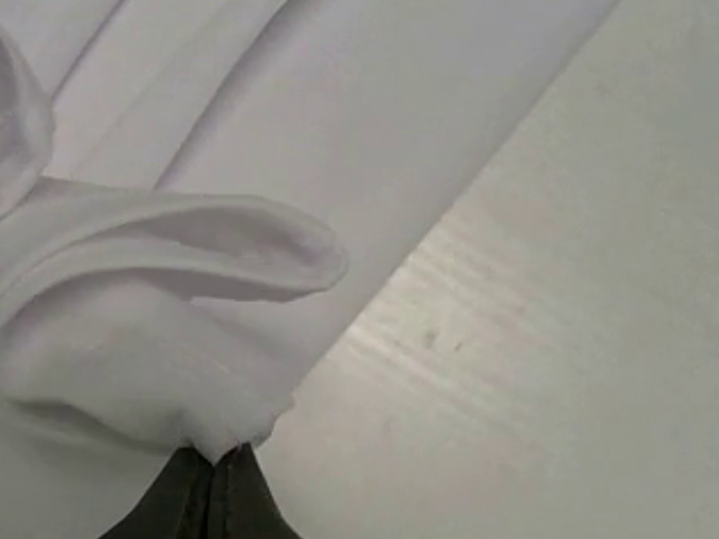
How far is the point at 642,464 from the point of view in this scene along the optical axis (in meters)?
0.256

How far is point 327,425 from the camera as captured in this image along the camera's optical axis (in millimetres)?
245

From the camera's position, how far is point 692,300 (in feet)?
0.868

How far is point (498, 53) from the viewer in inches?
10.47

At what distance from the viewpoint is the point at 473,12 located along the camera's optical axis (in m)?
0.267

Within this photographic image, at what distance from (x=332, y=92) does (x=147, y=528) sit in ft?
0.589

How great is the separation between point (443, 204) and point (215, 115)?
0.069 meters

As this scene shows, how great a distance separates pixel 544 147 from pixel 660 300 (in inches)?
2.13

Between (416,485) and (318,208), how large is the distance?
3.20 inches

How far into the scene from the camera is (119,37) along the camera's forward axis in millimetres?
252

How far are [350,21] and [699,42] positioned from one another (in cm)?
10.0

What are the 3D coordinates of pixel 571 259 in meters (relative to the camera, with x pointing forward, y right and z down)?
(0.261, 0.059, -0.002)

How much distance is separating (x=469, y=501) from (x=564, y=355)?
49 mm

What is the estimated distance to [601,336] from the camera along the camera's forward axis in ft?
0.851

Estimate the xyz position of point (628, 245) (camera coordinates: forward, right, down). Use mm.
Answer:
(264, 75, -6)

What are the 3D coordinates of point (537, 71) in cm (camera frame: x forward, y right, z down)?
(26.7, 5.0, -5.5)

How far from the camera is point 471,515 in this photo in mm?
247

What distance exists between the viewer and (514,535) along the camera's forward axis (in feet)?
0.815

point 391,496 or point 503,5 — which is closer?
point 391,496

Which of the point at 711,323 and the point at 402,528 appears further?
the point at 711,323
